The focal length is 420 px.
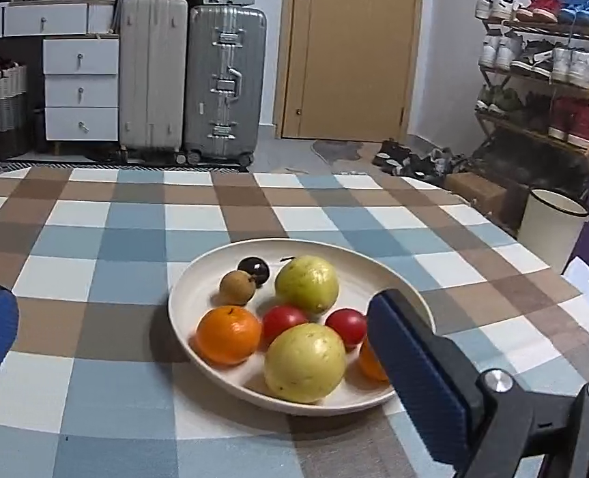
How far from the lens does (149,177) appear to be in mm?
541

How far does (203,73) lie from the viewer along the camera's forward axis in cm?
168.3

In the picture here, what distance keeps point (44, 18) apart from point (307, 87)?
1511mm

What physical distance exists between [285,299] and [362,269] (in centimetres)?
10.1

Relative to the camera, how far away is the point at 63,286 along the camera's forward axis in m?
0.304

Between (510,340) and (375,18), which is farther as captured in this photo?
(375,18)

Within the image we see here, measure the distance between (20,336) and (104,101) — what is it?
1.664 m

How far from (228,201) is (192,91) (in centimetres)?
140.1

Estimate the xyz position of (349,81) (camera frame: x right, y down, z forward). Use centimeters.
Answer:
(36.1, -93.4, 242.3)

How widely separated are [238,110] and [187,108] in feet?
0.760

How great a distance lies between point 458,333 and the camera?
0.341 meters

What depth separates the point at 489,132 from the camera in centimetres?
185.5

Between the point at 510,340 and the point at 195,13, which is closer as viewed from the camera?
the point at 510,340

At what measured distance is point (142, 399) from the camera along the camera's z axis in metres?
0.230

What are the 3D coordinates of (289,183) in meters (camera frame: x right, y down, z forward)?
(-0.008, -0.079, 0.599)

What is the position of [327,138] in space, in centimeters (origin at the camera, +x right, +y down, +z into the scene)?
(21.4, -61.4, 256.9)

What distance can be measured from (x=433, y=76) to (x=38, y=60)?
2.277m

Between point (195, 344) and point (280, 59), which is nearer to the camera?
point (195, 344)

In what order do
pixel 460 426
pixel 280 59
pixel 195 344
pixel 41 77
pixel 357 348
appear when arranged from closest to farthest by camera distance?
pixel 460 426, pixel 195 344, pixel 357 348, pixel 41 77, pixel 280 59

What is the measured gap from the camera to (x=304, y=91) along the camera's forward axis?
236.9 cm

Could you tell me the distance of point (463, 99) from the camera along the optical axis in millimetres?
2189

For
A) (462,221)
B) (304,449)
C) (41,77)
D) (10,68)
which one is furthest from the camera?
(41,77)

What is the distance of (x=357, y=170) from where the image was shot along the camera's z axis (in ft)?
6.866
